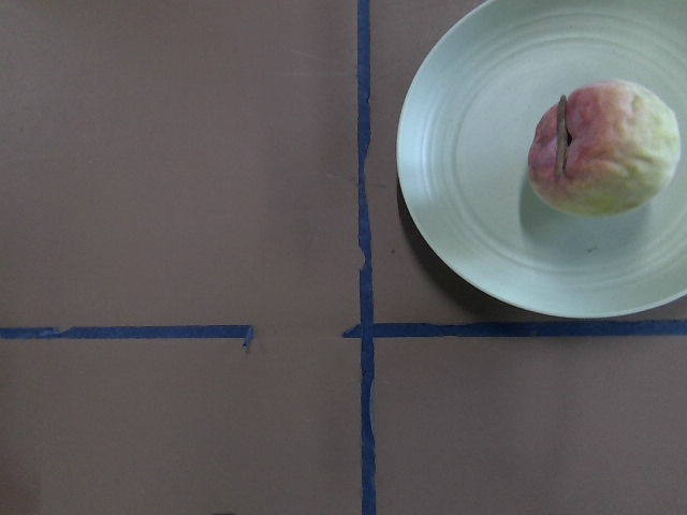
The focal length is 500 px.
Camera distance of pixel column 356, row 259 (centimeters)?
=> 37.3 cm
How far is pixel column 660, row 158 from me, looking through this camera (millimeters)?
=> 259 mm
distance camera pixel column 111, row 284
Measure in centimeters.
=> 42.2 cm
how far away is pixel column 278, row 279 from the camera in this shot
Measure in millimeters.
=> 386 mm
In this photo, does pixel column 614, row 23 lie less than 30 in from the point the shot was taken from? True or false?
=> true
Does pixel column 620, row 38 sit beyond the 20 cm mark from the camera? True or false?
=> true
